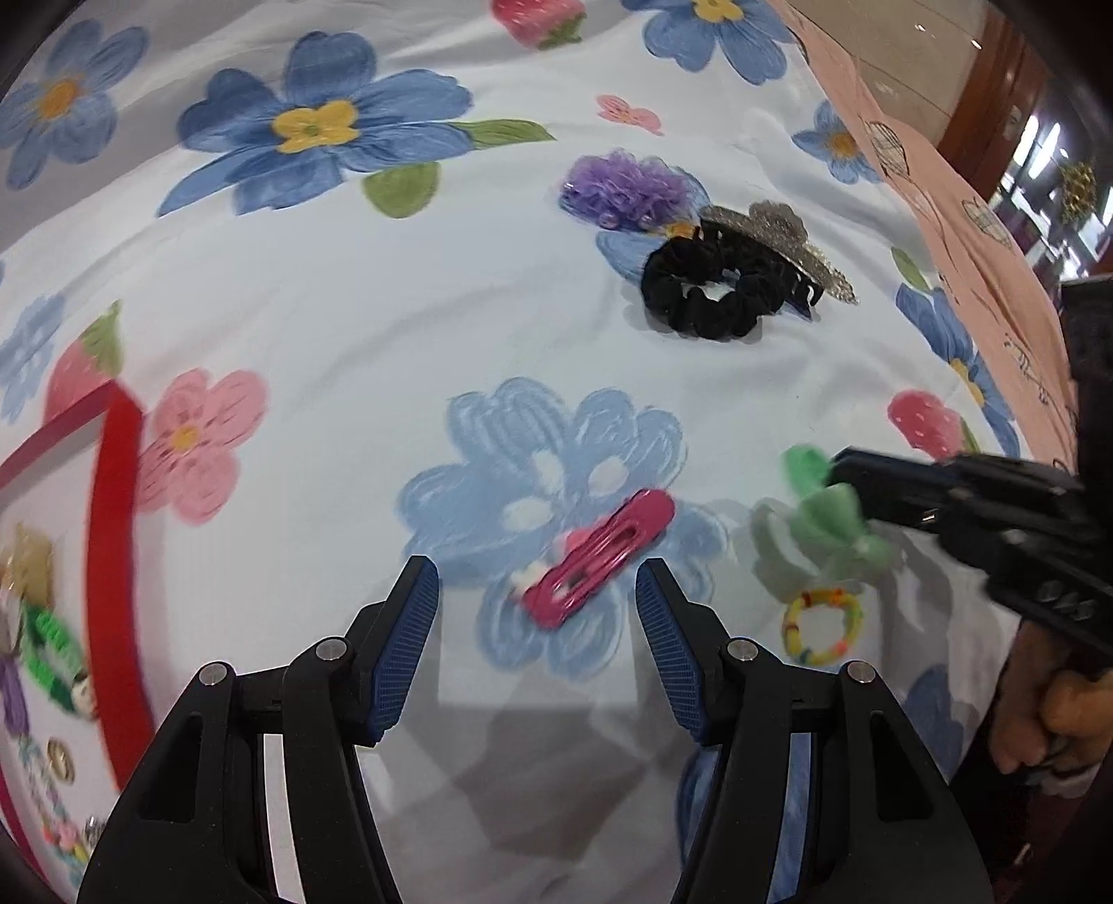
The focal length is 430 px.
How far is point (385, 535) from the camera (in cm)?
13.3
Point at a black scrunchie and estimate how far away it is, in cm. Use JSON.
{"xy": [710, 293], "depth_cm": 18.7}
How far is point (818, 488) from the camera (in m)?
0.111
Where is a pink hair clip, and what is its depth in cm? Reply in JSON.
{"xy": [599, 557], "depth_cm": 13.1}
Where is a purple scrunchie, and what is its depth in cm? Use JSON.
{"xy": [627, 188], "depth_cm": 22.0}
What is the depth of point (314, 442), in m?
0.145
